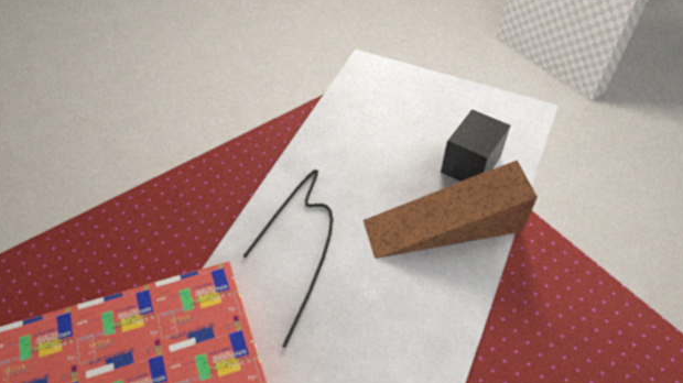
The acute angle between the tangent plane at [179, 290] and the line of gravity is 90°.
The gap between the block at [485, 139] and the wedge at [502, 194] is 12 millimetres.
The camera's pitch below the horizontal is 49°.
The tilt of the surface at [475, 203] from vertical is 71°.
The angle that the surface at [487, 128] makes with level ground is 0°.
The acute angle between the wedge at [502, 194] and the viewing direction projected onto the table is 77°.
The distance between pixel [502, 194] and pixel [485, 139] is 69 millimetres.
